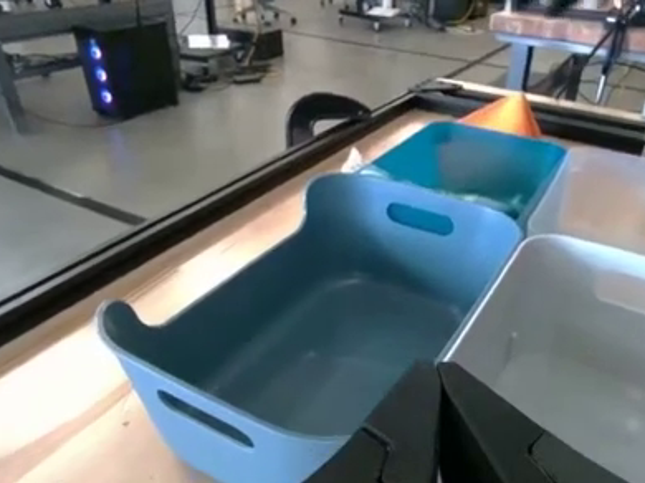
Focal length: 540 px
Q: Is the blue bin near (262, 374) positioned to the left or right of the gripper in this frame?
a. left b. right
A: a.
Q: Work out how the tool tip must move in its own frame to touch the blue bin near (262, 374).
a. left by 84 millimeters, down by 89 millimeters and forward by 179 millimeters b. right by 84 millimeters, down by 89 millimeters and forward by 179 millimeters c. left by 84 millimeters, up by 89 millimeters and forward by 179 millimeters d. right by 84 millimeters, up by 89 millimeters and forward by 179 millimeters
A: a.
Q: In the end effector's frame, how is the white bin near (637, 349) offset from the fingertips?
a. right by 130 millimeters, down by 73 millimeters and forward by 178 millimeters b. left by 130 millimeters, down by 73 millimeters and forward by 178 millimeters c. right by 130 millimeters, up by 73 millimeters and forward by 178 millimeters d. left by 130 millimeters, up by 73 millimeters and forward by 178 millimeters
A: a.
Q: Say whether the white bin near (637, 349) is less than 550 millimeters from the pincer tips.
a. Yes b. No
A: a.
